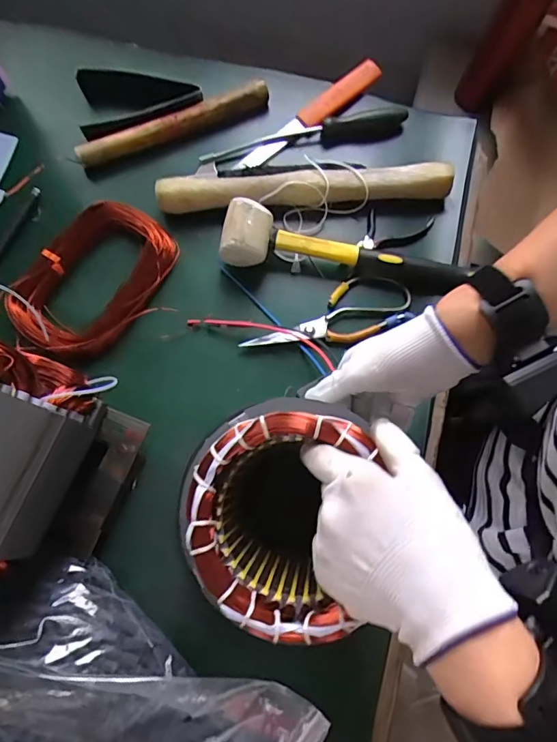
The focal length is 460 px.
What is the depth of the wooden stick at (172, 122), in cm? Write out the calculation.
Edge pixels: (78, 161), (269, 92)
Real size ≈ 23.8 cm
Apparent size = √((269 − 78)² + (161 − 92)²) = 203 px
Distance from the camera = focal length × real size / apparent size = 460 × 23.8 / 203 = 53.9 cm
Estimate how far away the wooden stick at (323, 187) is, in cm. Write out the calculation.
Edge pixels: (155, 196), (453, 181)
Real size ≈ 33.0 cm
Apparent size = √((453 − 155)² + (196 − 181)²) = 298 px
Distance from the camera = focal length × real size / apparent size = 460 × 33.0 / 298 = 50.9 cm
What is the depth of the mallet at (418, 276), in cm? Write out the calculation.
Edge pixels: (227, 208), (463, 283)
Real size ≈ 26.2 cm
Apparent size = √((463 − 227)² + (283 − 208)²) = 248 px
Distance from the camera = focal length × real size / apparent size = 460 × 26.2 / 248 = 48.6 cm
